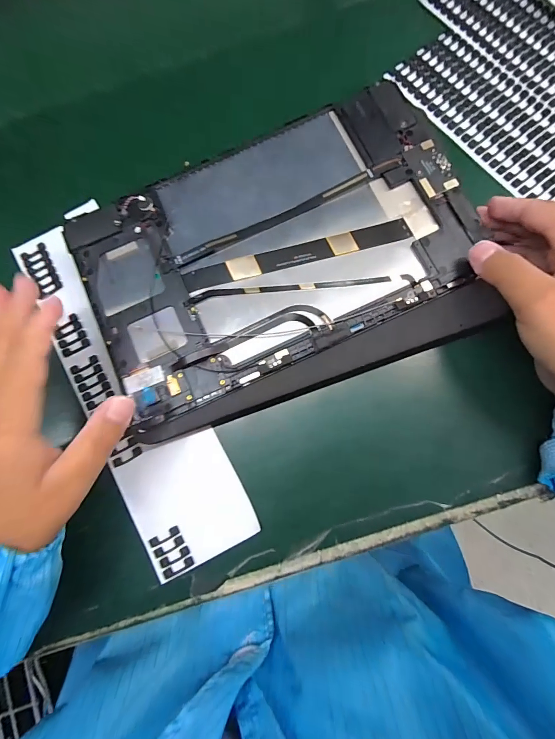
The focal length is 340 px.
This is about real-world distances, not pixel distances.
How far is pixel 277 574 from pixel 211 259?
0.654ft

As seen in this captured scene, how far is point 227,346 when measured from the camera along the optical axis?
21.0 cm

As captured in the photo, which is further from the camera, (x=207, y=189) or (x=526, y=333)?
(x=207, y=189)

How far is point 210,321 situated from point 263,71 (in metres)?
0.526

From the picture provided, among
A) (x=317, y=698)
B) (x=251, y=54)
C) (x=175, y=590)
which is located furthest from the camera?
(x=251, y=54)

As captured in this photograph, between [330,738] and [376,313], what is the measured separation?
0.202m

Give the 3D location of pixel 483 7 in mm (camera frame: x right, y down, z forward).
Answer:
(159, -279, 265)

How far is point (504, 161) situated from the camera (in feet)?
0.794

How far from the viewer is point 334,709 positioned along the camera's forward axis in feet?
0.512

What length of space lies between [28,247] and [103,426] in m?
0.180

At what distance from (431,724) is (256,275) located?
23.2 centimetres

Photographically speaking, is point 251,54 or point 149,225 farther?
point 251,54

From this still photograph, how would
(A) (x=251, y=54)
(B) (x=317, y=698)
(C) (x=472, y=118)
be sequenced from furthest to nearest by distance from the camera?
1. (A) (x=251, y=54)
2. (C) (x=472, y=118)
3. (B) (x=317, y=698)

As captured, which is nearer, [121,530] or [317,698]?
[317,698]

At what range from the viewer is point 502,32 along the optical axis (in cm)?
26.0

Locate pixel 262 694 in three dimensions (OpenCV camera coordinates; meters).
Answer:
(-0.008, 0.166, 0.176)

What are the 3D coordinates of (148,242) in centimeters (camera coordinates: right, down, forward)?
(-8.4, -8.2, 22.4)

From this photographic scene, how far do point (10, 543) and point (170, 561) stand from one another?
0.090 meters

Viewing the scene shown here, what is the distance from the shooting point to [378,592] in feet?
0.719

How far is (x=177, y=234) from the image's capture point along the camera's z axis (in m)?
0.224

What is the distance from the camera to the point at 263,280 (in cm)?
21.6

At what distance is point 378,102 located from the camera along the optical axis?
0.229 metres

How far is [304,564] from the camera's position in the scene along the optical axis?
0.209 m
